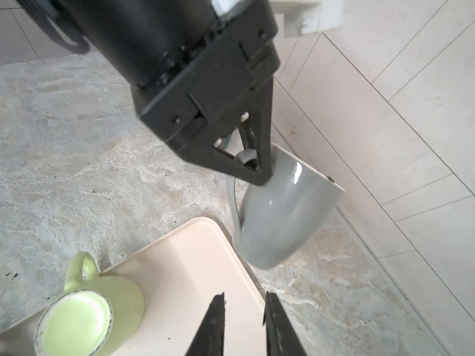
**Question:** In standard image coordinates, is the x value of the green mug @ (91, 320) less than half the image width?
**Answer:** yes

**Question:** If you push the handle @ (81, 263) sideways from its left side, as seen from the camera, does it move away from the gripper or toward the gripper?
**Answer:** toward the gripper

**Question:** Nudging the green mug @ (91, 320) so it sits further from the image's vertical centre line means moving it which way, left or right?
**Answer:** left

